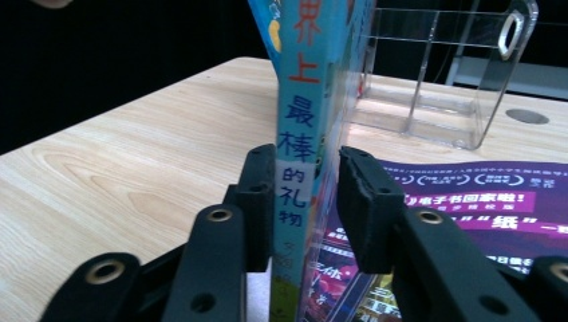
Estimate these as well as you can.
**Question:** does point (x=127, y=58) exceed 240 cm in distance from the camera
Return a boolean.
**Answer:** false

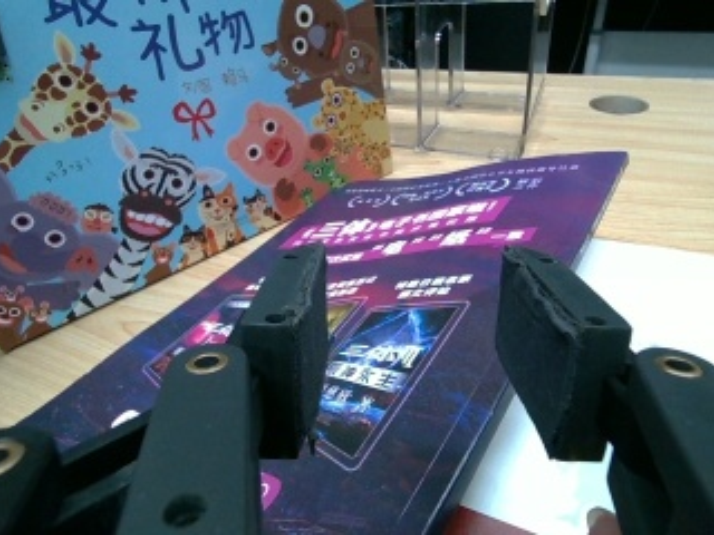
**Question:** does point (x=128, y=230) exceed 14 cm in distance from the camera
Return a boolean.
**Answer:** true

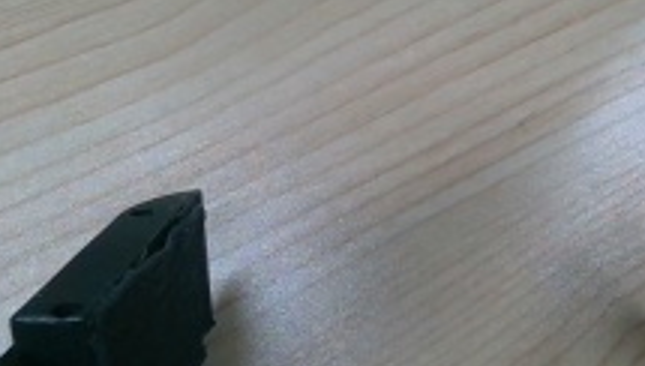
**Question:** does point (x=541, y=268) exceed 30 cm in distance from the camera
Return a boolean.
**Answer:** false

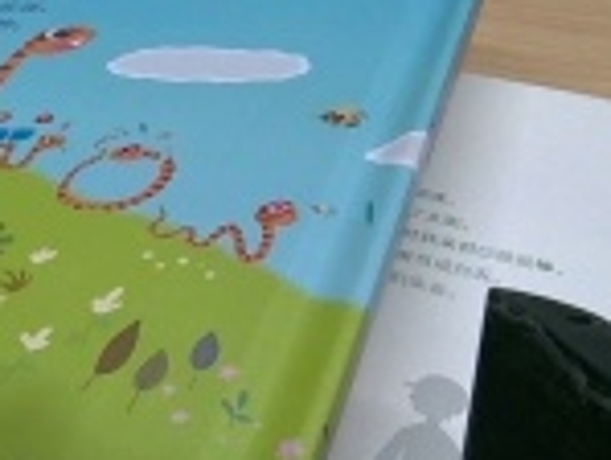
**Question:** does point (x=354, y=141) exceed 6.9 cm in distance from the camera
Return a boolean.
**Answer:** true

